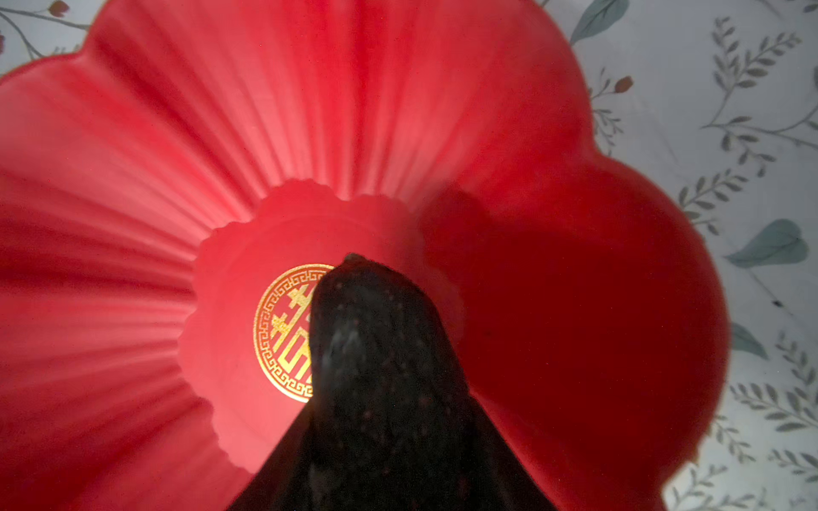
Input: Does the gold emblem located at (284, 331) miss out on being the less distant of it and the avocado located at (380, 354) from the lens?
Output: Yes.
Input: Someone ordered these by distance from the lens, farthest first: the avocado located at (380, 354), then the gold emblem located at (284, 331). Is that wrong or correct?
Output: Wrong.
